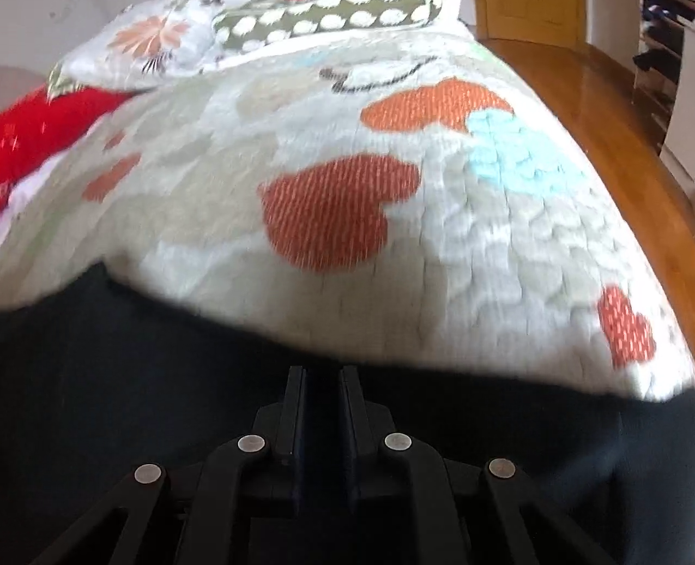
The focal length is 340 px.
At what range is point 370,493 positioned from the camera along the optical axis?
63mm

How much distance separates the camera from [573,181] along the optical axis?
0.169m

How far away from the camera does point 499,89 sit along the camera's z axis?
0.765 ft

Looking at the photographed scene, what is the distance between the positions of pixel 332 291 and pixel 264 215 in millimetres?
71

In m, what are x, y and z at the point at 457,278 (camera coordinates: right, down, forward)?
(0.048, -0.002, 0.142)

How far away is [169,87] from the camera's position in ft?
1.587

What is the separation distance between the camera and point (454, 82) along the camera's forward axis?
0.245m

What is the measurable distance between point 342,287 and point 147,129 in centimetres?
39.6

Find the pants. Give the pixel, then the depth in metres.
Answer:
(150, 397), 0.123 metres

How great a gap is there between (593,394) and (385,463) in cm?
9.3

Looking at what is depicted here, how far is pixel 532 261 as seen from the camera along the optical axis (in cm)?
14.1

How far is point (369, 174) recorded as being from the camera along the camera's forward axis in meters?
0.189

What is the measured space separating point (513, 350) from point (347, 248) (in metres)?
0.089

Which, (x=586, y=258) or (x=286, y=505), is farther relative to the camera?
(x=586, y=258)

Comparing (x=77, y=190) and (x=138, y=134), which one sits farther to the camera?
(x=138, y=134)

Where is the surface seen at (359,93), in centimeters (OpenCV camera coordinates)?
(1.4, -16.6, 26.4)

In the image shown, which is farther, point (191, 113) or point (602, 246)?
point (191, 113)

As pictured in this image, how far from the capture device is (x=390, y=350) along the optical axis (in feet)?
0.422
